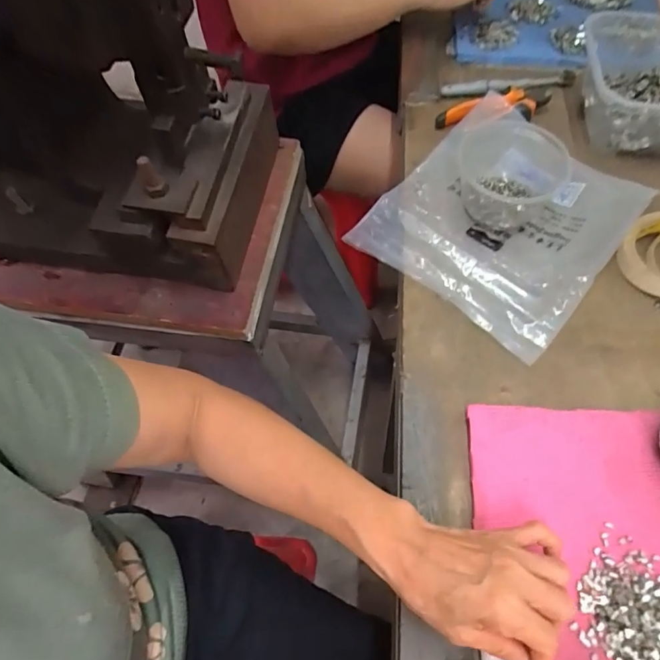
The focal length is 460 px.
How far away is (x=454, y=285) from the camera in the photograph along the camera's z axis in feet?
1.530

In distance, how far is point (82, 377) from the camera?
284 millimetres

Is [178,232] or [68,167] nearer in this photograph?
[178,232]

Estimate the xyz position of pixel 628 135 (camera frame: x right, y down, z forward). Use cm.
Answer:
(35.8, -22.8, 54.4)

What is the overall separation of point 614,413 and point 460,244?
0.231 m

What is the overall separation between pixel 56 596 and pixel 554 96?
70.5 centimetres

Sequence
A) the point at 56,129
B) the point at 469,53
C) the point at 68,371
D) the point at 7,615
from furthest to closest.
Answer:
1. the point at 469,53
2. the point at 56,129
3. the point at 68,371
4. the point at 7,615

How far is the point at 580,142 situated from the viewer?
0.564 metres

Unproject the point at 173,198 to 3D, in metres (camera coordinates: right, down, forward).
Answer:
(-0.143, -0.118, 0.468)

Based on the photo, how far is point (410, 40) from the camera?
2.205ft

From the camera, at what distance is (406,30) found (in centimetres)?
66.3

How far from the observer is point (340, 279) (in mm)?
861

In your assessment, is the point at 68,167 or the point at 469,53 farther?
the point at 469,53

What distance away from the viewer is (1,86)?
17.56 inches

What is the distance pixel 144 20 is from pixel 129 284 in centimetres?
24.4

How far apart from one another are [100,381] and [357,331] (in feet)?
2.534

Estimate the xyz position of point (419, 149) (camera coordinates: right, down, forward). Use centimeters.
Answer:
(11.6, -22.0, 59.8)

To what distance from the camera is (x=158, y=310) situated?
1.730 feet

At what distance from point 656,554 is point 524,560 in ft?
0.420

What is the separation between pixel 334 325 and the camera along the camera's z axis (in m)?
1.041

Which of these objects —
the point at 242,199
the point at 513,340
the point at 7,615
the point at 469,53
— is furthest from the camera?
the point at 469,53

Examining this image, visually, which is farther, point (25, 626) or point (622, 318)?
point (622, 318)

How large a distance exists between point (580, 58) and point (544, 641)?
700 millimetres
